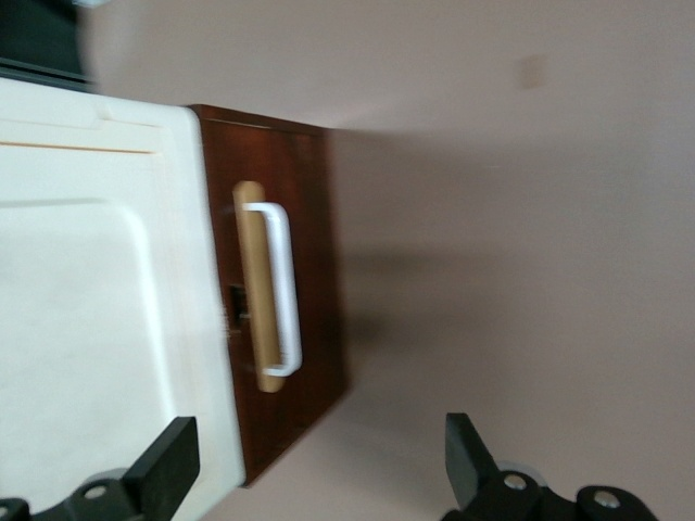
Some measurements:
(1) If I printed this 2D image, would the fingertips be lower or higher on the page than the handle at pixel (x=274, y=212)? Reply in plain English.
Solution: The fingertips are lower in the 2D image.
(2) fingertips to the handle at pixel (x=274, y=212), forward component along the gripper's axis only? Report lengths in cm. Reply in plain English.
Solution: Roughly 22.5 cm ahead of the tips.
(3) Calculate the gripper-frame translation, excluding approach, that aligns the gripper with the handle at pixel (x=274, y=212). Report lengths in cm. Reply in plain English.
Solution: Shift it 5.5 cm left and 6.4 cm up.
